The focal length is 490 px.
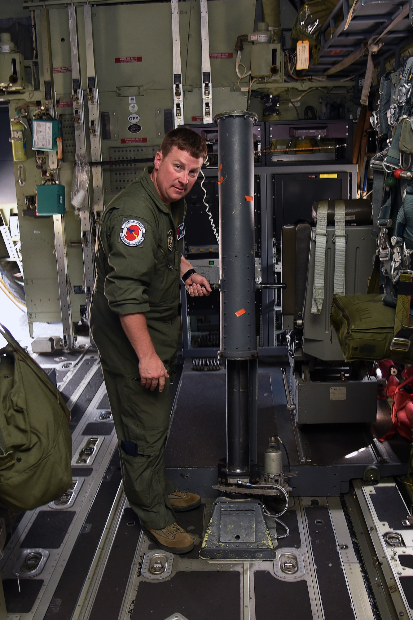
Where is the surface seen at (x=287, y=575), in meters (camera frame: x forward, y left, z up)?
(2.48, -0.41, -1.33)

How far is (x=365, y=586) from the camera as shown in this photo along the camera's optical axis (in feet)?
7.92

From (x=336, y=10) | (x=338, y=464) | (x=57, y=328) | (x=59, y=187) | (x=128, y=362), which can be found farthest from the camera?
(x=57, y=328)

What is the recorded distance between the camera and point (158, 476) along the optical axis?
273cm

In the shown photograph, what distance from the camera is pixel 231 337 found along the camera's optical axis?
280cm

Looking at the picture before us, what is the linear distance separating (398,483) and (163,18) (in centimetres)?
538

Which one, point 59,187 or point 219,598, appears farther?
point 59,187

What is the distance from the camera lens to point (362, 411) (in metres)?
3.51

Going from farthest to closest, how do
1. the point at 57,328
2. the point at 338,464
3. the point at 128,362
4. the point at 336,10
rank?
the point at 57,328, the point at 336,10, the point at 338,464, the point at 128,362

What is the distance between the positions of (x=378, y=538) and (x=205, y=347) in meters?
3.04

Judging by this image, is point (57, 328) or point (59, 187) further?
point (57, 328)

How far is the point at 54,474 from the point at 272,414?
230 centimetres

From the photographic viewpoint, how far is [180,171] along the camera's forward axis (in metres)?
2.46

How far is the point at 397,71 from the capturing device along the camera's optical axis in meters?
3.07

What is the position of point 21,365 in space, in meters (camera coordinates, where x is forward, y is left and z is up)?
(2.06, 0.77, -0.23)

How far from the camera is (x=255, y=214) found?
5.17 metres

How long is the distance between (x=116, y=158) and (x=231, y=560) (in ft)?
15.7

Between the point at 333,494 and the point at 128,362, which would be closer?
the point at 128,362

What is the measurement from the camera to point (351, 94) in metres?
5.82

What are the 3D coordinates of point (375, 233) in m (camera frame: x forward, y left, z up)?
(3.33, -1.14, 0.52)

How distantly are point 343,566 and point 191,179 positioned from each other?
214 cm

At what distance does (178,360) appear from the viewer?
5.46 metres

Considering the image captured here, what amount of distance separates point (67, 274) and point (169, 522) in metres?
4.06
